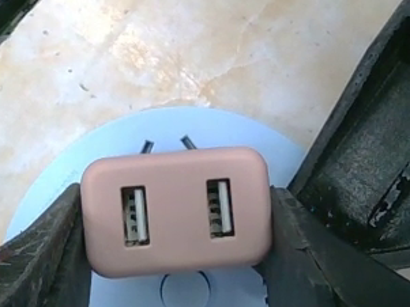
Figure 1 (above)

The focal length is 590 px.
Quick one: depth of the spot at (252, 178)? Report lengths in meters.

0.126

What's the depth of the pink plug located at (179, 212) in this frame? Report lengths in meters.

0.124

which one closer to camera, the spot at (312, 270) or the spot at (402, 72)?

spot at (312, 270)

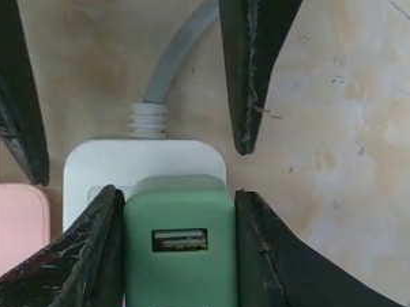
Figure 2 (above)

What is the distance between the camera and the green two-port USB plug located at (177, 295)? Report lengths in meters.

0.129

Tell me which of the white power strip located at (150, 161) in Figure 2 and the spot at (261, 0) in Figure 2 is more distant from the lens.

white power strip located at (150, 161) in Figure 2

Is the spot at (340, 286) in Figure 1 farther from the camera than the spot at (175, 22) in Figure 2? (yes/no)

No

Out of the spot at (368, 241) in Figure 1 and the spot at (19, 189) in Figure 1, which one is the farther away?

spot at (19, 189) in Figure 1

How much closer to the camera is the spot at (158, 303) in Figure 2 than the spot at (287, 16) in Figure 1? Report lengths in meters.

0.075

